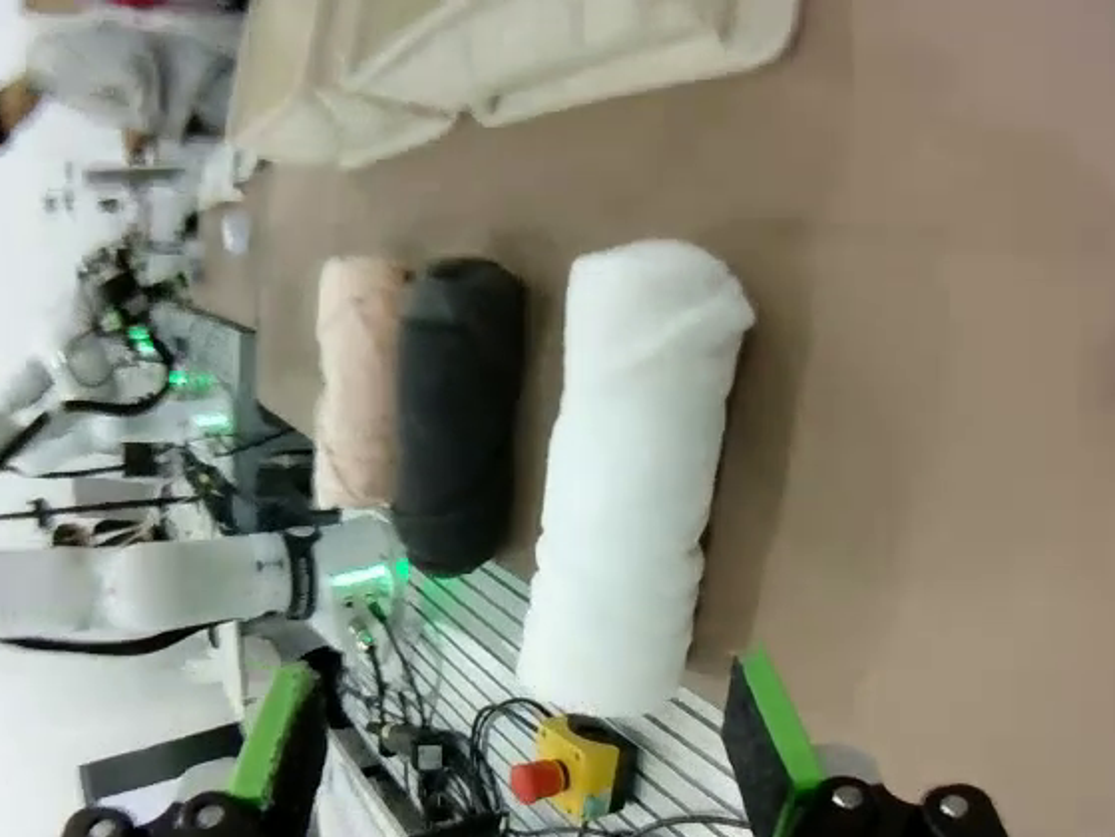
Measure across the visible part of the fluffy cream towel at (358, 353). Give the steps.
Real size: about 20.9 cm
Edges: (349, 507), (364, 258)
Size in pixels = sqrt((364 - 349)^2 + (507 - 258)^2) = 249 px
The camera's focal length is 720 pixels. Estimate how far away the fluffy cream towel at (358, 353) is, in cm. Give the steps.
Depth = focal length * real size / size in pixels = 720 * 20.9 / 249 = 60.4 cm
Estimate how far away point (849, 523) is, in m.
0.29
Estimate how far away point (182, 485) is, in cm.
247.6
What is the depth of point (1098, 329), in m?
0.20
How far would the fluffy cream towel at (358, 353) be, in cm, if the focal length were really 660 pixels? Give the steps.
Depth = focal length * real size / size in pixels = 660 * 20.9 / 249 = 55.4 cm
